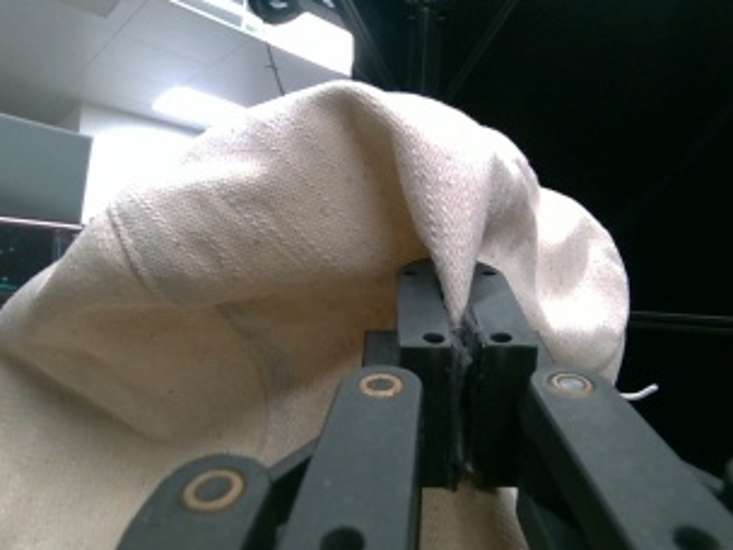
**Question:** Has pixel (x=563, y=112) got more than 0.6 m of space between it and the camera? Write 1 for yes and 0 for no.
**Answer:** 1

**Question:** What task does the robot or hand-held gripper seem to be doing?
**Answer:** It seems to be gripping and handling a piece of cream-coloured fabric.

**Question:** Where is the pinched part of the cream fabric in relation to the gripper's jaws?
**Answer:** The pinched part of the fabric is between the gripper's two dark jaws.

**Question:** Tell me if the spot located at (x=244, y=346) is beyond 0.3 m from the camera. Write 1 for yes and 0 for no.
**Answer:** 0

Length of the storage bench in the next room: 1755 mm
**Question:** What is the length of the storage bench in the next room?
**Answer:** 1755 mm

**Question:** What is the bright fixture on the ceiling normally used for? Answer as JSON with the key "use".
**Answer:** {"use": "lighting the room"}

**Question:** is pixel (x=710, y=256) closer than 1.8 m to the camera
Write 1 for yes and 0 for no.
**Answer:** 1

